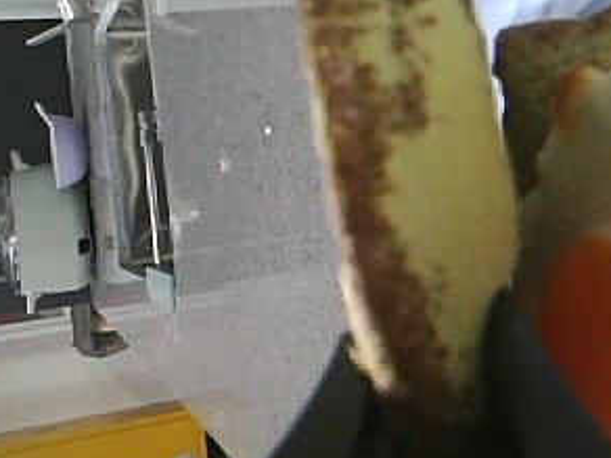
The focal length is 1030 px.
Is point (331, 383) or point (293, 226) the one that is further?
point (293, 226)

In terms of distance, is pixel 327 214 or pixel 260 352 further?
pixel 260 352

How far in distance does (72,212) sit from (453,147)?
6.032 ft

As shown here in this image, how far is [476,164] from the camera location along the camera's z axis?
3.79 inches

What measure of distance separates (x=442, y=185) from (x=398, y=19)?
0.02 metres

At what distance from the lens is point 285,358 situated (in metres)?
0.55

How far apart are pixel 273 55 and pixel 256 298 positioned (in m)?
0.15

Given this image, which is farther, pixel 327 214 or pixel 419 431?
pixel 327 214

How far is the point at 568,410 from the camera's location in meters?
0.09

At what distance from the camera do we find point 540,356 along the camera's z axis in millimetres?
102

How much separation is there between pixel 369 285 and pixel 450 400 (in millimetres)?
13

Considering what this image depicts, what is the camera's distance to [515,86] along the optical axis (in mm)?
216

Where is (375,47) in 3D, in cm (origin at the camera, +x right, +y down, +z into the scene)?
(0.6, -1.7, 9.5)

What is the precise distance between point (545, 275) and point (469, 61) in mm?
101

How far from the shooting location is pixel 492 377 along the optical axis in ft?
0.33

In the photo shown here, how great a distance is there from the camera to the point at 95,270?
1.88 meters

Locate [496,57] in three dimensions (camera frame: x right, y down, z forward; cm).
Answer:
(4.3, -3.8, 22.7)

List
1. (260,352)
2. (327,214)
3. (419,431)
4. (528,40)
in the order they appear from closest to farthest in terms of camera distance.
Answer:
(419,431)
(528,40)
(327,214)
(260,352)

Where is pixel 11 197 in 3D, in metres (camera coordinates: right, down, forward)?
(-0.506, -0.059, 1.867)

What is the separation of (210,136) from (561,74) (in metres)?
0.51

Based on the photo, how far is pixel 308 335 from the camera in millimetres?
495

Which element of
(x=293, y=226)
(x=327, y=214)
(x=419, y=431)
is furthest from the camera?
(x=293, y=226)

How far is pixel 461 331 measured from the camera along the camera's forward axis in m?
0.10
